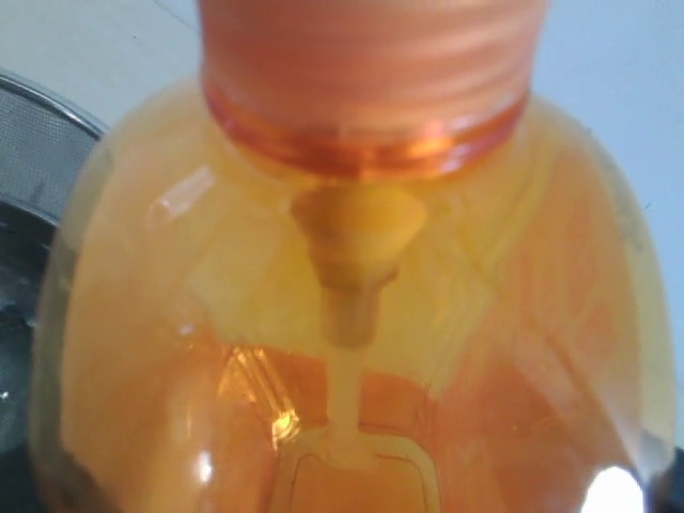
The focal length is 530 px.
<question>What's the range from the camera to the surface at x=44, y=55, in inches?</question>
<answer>That's 12in.</answer>
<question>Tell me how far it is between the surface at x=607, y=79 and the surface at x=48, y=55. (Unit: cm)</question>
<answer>My estimate is 32cm.</answer>
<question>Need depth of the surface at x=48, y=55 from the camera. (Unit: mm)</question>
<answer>Approximately 301mm.</answer>
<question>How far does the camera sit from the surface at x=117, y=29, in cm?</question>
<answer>31cm, roughly.</answer>
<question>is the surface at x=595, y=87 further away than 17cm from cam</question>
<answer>Yes</answer>
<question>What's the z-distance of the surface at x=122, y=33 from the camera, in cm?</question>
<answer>It's 31cm away.</answer>
